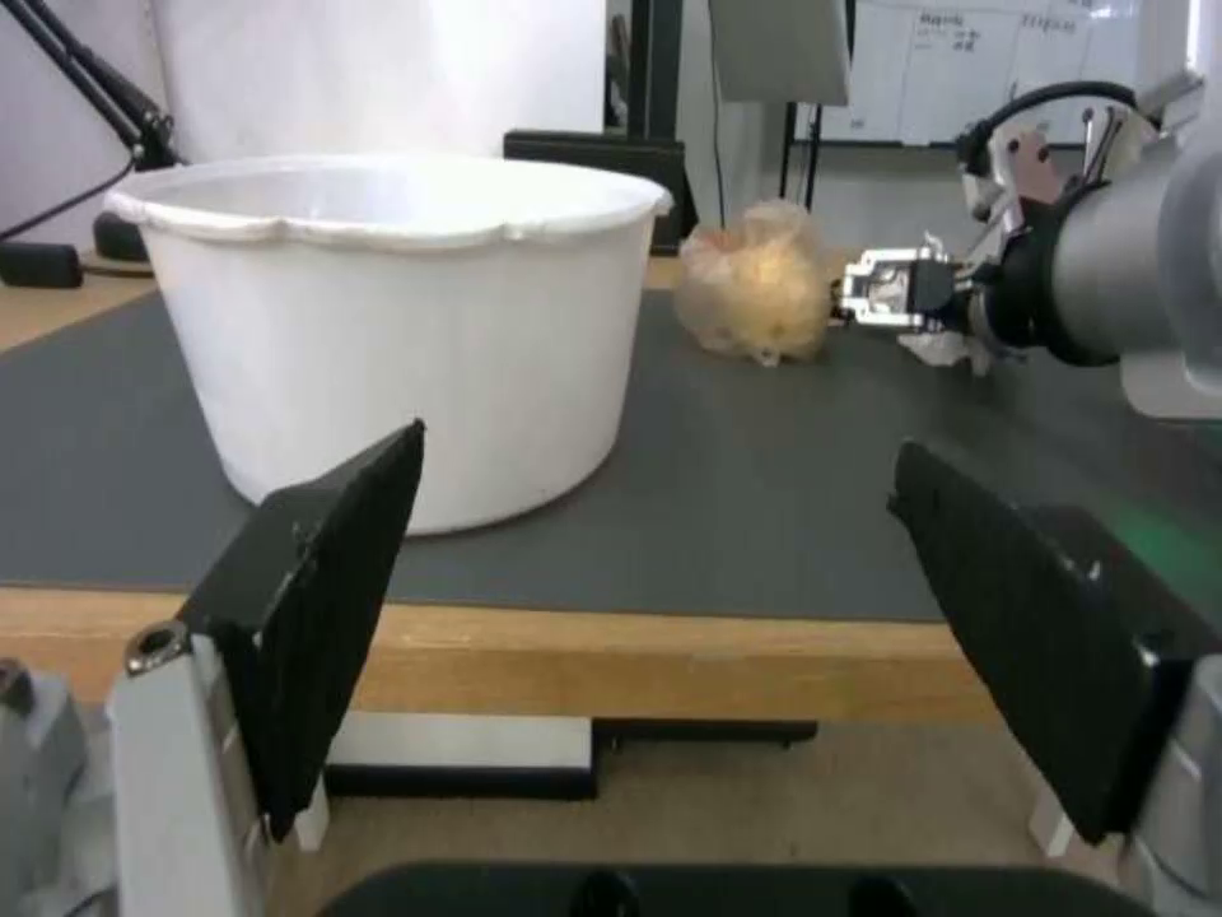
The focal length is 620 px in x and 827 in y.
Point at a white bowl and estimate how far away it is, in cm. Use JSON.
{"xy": [354, 297], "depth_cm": 18.5}
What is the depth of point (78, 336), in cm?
39.7
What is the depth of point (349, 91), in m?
0.78
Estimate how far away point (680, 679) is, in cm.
20.3
